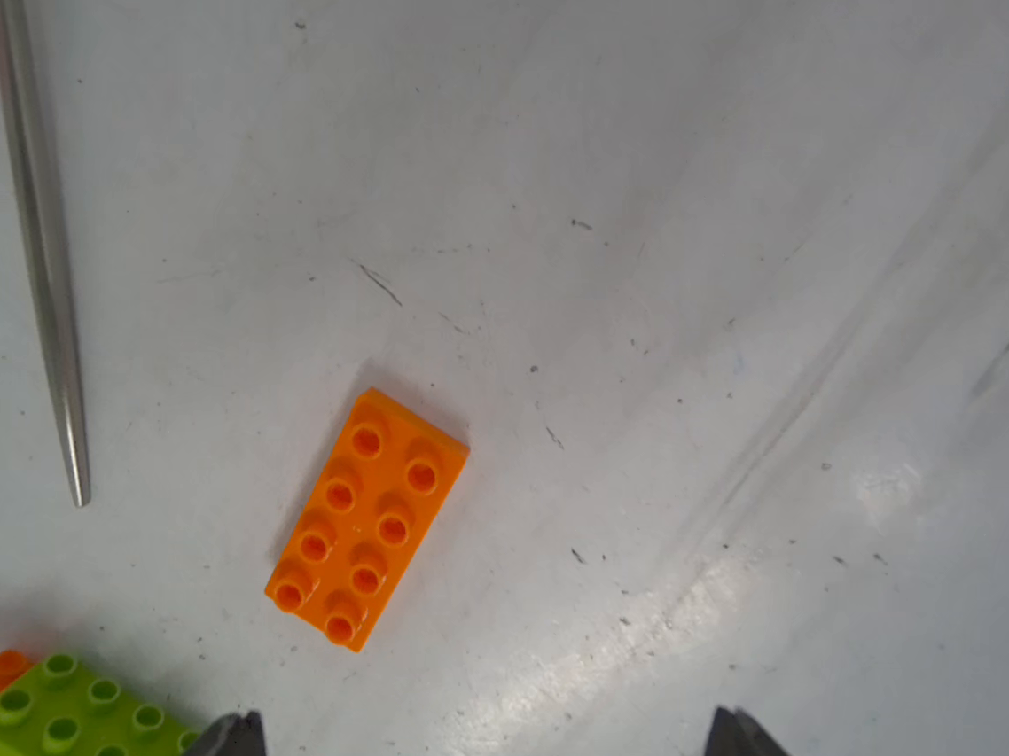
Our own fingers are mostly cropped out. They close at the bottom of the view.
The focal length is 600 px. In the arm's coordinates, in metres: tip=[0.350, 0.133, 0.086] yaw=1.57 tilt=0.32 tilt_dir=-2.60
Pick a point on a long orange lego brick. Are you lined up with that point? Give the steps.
Long orange lego brick: at (387, 478)
Going straight down, the gripper lands at: (536, 550)
Error right in the image ~ -0.039 m
Error up in the image ~ 0.021 m
Image right, in the arm's axes = (cos(yaw), sin(yaw)) = (cos(1.57), sin(1.57)) = (0.001, 1.000)
Image up, in the arm's axes = (-sin(yaw), cos(yaw)) = (-1.000, 0.001)
Move = error right * image right + error up * image up = -0.039 * (0.001, 1.000) + 0.021 * (-1.000, 0.001) = (-0.021, -0.039) m
Goal = tip + move = (0.350, 0.133) + (-0.021, -0.039) = (0.329, 0.094) m
Length of the move = sqrt((-0.021)**2 + (-0.039)**2) = 0.044 m
Lined up (within 0.02 m)? 0.044 >= 0.02, so no
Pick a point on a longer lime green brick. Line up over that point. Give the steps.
Longer lime green brick: at (68, 736)
Going straight down, the gripper lands at: (536, 550)
Error right in the image ~ -0.136 m
Error up in the image ~ -0.055 m
Image right, in the arm's axes = (cos(yaw), sin(yaw)) = (cos(1.57), sin(1.57)) = (0.001, 1.000)
Image up, in the arm's axes = (-sin(yaw), cos(yaw)) = (-1.000, 0.001)
Move = error right * image right + error up * image up = -0.136 * (0.001, 1.000) + (-0.055) * (-1.000, 0.001) = (0.055, -0.136) m
Goal = tip + move = (0.350, 0.133) + (0.055, -0.136) = (0.405, -0.003) m
Length of the move = sqrt(0.055**2 + (-0.136)**2) = 0.147 m
Lined up already (within 0.02 m)? 0.147 >= 0.02, so no
